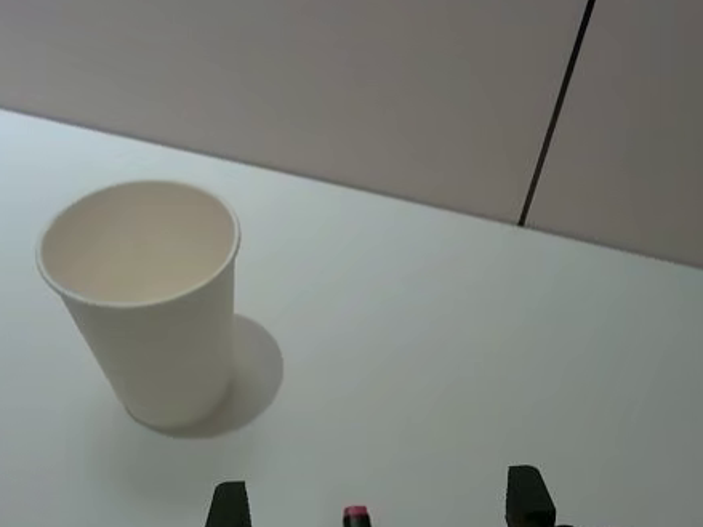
> At what distance from the camera does the spot at pixel [338, 362] appear?
approximately 38.8 cm
> does the camera sit more than 90 cm from the spot at pixel [516, 287]
(yes/no)
no
> distance camera the spot at pixel [197, 526]
approximately 30.8 cm
> camera to the spot at pixel [494, 117] distance pls
approximately 44.5 cm
> So how far is the spot at pixel [197, 526] from the spot at pixel [516, 287]?
approximately 26.7 cm
> How far is the spot at pixel [152, 431] from me, looking through this camera?
approximately 34.5 cm
> what's the real distance the spot at pixel [37, 191] to the spot at pixel [494, 117]
approximately 34.6 cm
> Depth reading at the spot at pixel [650, 297]?
approximately 45.1 cm
